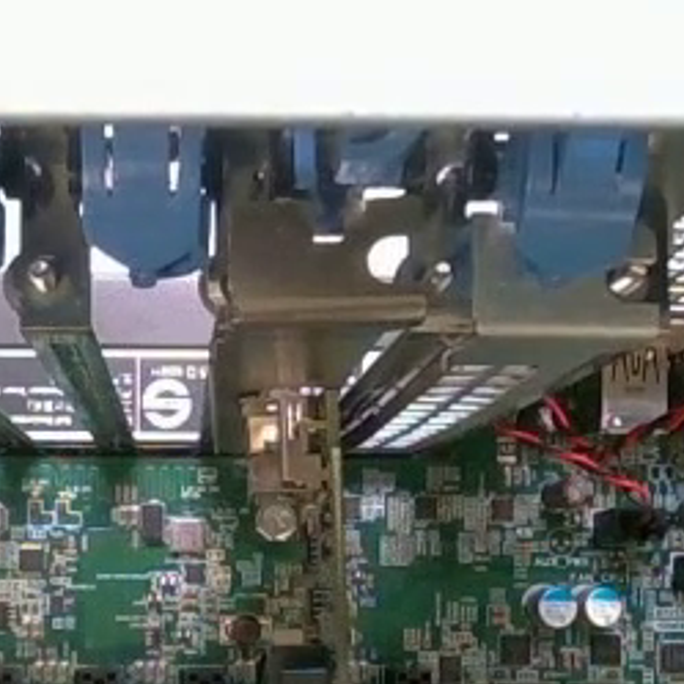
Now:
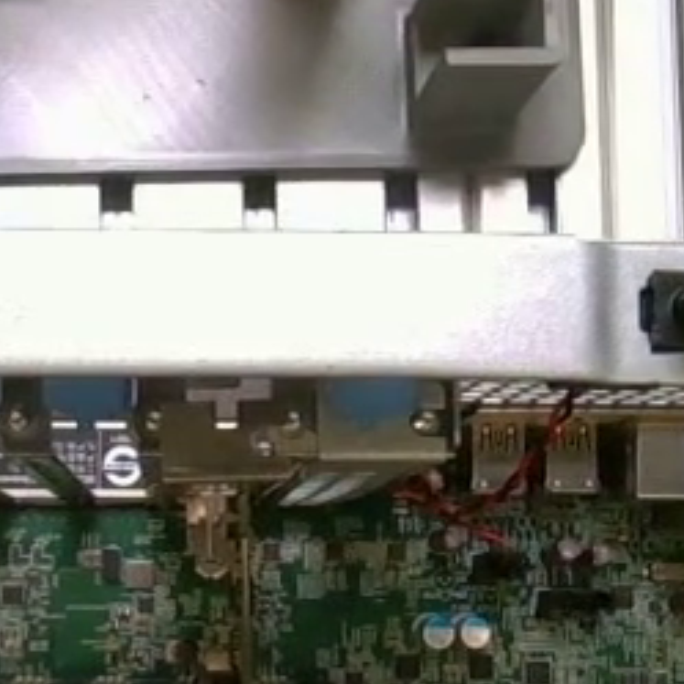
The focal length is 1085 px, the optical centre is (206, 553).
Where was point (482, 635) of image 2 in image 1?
[610, 611]
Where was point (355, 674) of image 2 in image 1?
[451, 659]
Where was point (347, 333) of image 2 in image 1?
[607, 50]
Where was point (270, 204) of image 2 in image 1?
hidden
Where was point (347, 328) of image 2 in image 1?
[607, 40]
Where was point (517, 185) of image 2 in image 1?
hidden
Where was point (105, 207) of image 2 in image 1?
hidden
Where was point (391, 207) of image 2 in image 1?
hidden
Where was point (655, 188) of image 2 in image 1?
out of view
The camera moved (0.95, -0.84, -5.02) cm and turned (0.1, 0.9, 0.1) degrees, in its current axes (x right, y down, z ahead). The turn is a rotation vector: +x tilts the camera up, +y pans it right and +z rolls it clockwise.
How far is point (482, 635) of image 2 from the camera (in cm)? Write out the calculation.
In image 1: (610, 611)
Lens distortion: small
Corrected for the turn = (610, 611) rotated by (-0.1, -0.9, -0.1) degrees = (591, 612)
Parallax in x = 591 - 482 = 109 px
Pixels from centre = 591 - 206 = 385 px
Depth = (focal length · move right - pixels from centre · move ahead) / parallax = (1085 · 0.95 - 385 · (-5.02)) / 109 = (1030.75 - (-1932.7)) / 109 = 2963.45 / 109 = 27.2 cm
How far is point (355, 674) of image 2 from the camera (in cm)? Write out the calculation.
In image 1: (451, 659)
Lens distortion: small
Corrected for the turn = (451, 659) rotated by (-0.1, -0.9, -0.1) degrees = (433, 660)
Parallax in x = 433 - 355 = 78 px
Pixels from centre = 433 - 206 = 227 px
Depth = (focal length · move right - pixels from centre · move ahead) / parallax = (1085 · 0.95 - 227 · (-5.02)) / 78 = (1030.75 - (-1139.54)) / 78 = 2170.29 / 78 = 27.8 cm
